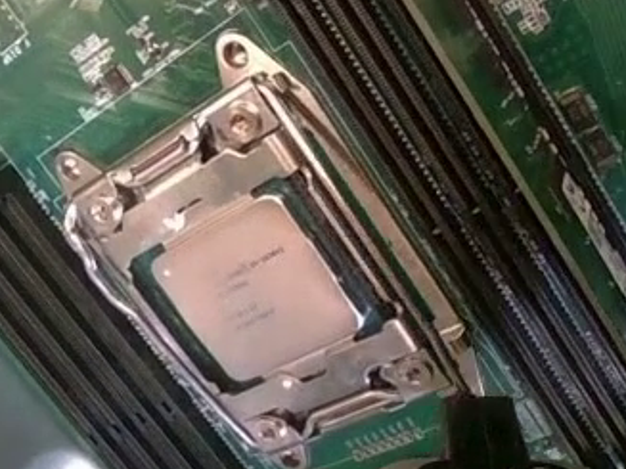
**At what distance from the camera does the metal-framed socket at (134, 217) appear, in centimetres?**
Approximately 18.4 centimetres.

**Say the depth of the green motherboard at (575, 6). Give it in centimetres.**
Approximately 13.3 centimetres.

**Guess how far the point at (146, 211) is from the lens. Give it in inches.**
Approximately 7.2 inches.

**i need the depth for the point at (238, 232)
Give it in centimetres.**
Approximately 17.4 centimetres.

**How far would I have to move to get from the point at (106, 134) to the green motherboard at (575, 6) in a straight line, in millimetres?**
Approximately 112 millimetres.

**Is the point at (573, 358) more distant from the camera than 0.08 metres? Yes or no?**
Yes.

